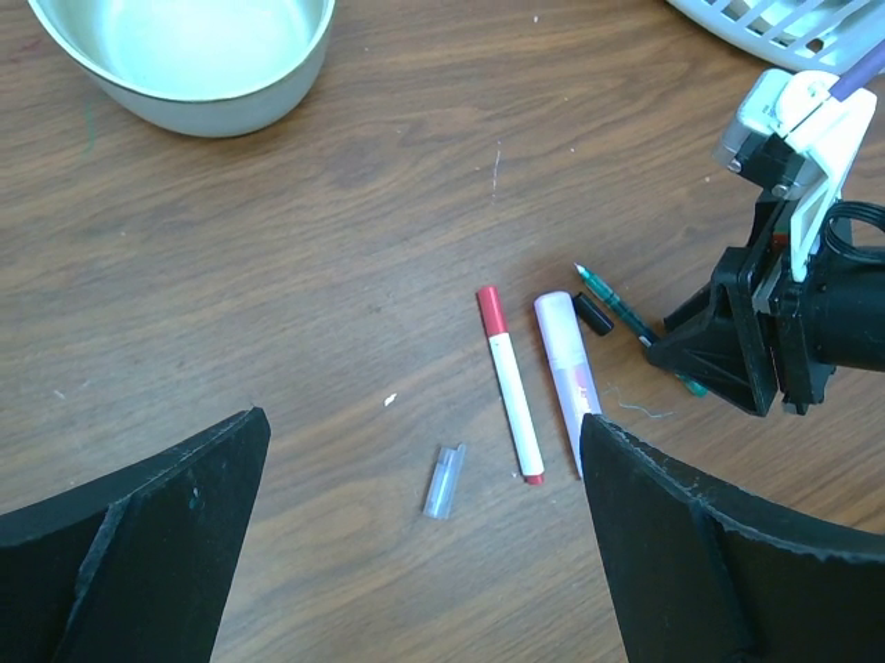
[request] Moving the center of a region of interest from the translucent grey pen cap at 437,507 over to the small black cap at 588,311, is the horizontal move to the right or left?
[reply] right
[request] Suppose the translucent grey pen cap at 437,507 is pushed on its left side, camera view. Does it slide toward the small black cap at 588,311?
[reply] yes
[request] If the image is revealed gradually from the bottom up, which of the small black cap at 588,311 or the translucent grey pen cap at 437,507 appears last?
[reply] the small black cap
